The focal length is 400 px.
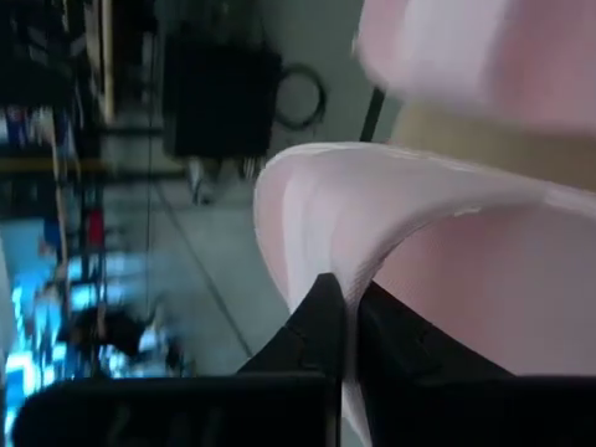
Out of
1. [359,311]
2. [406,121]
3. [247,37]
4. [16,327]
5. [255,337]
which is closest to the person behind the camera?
[359,311]

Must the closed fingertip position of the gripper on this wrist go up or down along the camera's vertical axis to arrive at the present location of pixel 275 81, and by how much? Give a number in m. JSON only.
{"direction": "up", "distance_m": 0.843}

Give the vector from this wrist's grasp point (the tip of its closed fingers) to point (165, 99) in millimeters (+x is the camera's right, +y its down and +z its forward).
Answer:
(-752, -712, 2161)

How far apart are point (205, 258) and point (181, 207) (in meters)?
0.596

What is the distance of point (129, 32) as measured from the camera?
101.50 inches

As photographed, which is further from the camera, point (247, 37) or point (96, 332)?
point (96, 332)

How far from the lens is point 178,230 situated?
13.000 feet

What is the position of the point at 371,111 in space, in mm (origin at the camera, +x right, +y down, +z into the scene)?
(325, -492, 1757)

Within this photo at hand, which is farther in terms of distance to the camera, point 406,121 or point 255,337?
point 255,337

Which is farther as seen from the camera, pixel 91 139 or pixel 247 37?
pixel 91 139

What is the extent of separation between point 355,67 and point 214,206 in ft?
5.889

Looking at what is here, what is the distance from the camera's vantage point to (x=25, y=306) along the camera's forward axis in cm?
412.8

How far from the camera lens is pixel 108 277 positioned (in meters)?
4.497

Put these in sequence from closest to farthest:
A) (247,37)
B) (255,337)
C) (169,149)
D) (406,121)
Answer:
(406,121)
(169,149)
(247,37)
(255,337)

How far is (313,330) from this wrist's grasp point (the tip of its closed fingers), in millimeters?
38

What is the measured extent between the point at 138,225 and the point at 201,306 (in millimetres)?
1362

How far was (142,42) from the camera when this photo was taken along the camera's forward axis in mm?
2651

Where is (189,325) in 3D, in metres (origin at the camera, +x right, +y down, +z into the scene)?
(-1.077, 1.019, 4.009)

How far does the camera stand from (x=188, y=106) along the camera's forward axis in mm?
2222

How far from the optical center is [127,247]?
4.478m

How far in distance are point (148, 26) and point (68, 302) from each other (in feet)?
9.860

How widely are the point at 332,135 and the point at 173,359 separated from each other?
3.487 metres

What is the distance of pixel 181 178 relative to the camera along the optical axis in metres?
3.520

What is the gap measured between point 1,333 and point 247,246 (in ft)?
10.082

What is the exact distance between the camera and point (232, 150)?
240.8cm

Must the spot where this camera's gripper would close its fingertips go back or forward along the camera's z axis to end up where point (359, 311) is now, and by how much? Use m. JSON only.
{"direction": "back", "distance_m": 0.021}

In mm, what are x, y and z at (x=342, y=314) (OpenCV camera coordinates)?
(9, 19, 82)
